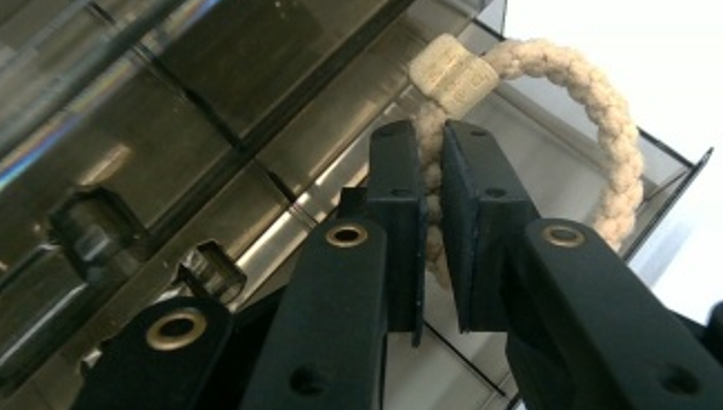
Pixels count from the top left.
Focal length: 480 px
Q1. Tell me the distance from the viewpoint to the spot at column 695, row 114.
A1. Roughly 151mm.

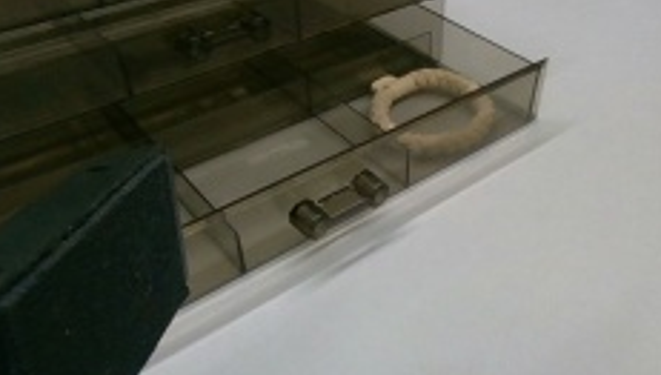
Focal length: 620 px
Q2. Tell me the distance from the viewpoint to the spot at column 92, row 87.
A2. Roughly 221mm.

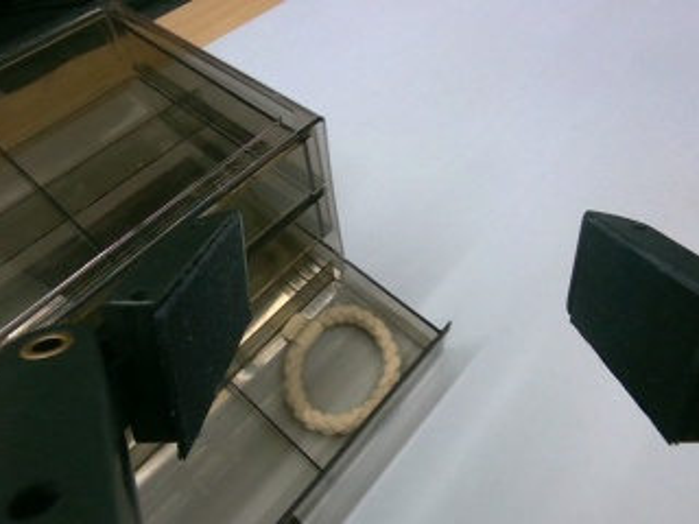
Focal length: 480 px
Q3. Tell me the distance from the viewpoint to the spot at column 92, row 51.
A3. Roughly 219mm.

